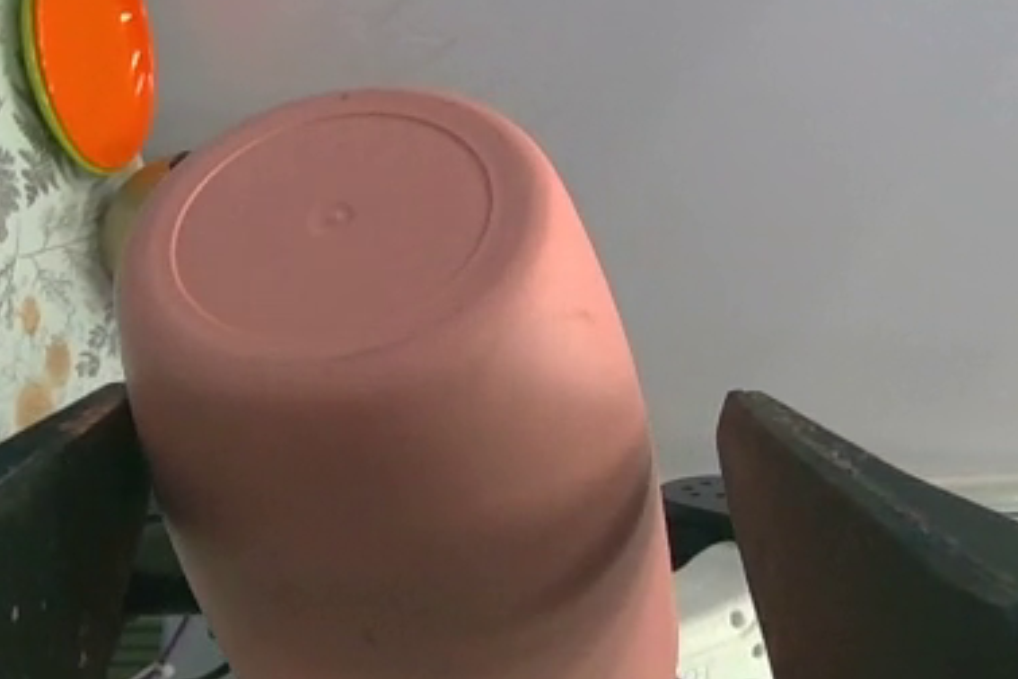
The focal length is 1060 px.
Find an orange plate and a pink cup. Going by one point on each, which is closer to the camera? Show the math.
Orange plate: at (84, 6), depth ≈ 66.4 cm
Pink cup: at (391, 410), depth ≈ 10.9 cm
Depths: 10.9 < 66.4
Answer: pink cup
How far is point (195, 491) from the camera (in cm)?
12.3
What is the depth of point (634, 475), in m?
0.139
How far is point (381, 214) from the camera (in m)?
0.125
